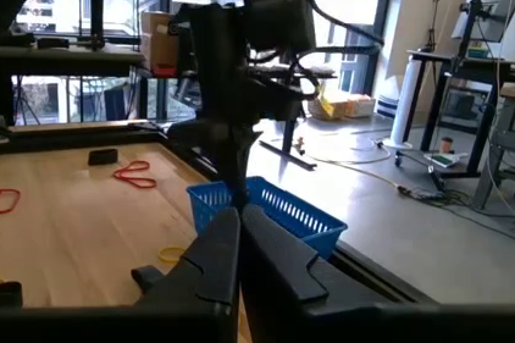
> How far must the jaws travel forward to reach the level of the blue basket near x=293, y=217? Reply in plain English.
Approximately 31.3 centimeters.
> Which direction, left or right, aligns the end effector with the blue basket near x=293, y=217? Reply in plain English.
I'm going with right.
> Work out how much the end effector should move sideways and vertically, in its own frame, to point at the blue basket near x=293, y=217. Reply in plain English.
You'd move 9.2 centimeters to the right and 17.5 centimeters down.
